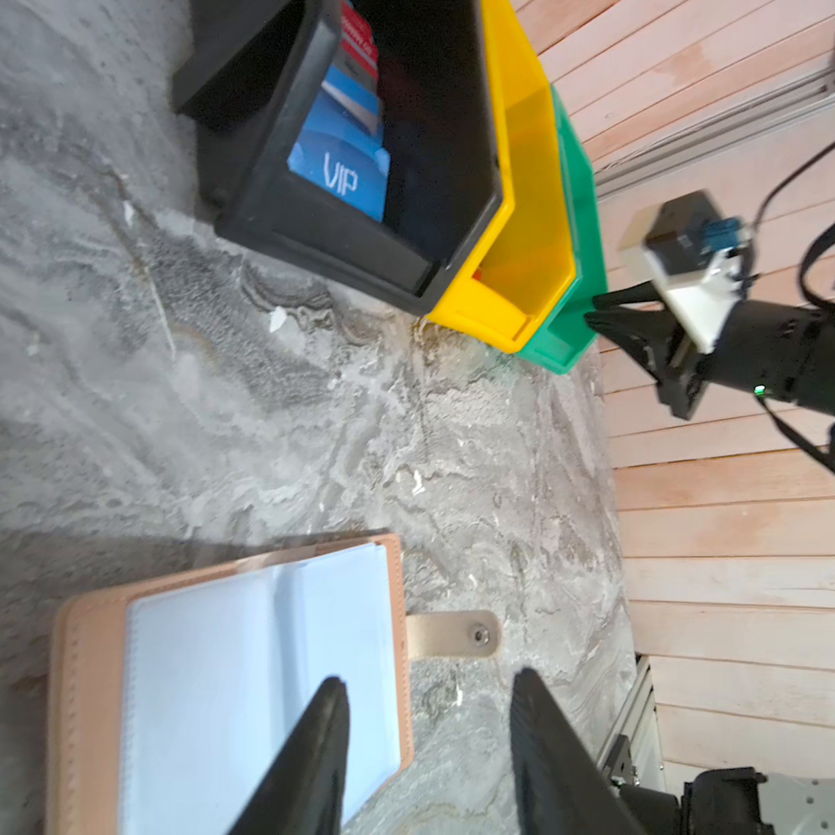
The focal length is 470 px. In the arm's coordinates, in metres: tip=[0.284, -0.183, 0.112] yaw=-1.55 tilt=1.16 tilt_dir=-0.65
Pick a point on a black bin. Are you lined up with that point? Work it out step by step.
Black bin: pixel (250, 76)
Spot straight below the gripper: (194, 673)
Gap right in the image ≈ -0.028 m, after correcting for the viewing angle (in raw pixels, the point is right of the landing spot)
Gap up in the image ≈ 0.172 m
Image right, in the arm's axes = (cos(yaw), sin(yaw)) = (cos(-1.55), sin(-1.55)) = (0.021, -1.000)
Image up, in the arm's axes = (-sin(yaw), cos(yaw)) = (1.000, 0.021)
Move = gap right × image right + gap up × image up = -0.028 × (0.021, -1.000) + 0.172 × (1.000, 0.021) = (0.171, 0.032) m
New position = tip + move = (0.284, -0.183) + (0.171, 0.032) = (0.455, -0.151) m
Distance to move = √(0.171² + 0.032²) = 0.174 m
Lined up (within 0.02 m)? 0.174 ≥ 0.02, so no
